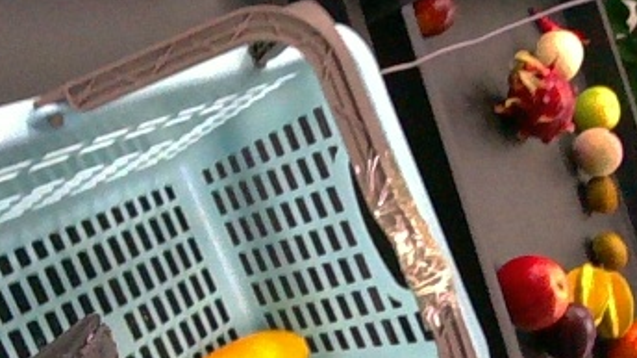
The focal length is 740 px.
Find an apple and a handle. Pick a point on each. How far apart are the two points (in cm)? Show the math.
Apple: at (534, 282), depth ≈ 95.6 cm
Handle: at (304, 26), depth ≈ 30.1 cm
Difference in the image plane ≈ 32.3 cm
Depth difference = 95.6 − 30.1 = 65.5 cm
Total distance = √(difference in the image plane² + depth difference²) = √(32.3² + 65.5²) = 73.0 cm
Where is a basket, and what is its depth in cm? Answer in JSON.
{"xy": [173, 197], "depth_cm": 62.1}
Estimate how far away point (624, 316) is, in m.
1.180
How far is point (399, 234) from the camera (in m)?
0.296
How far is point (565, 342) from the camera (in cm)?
101.6
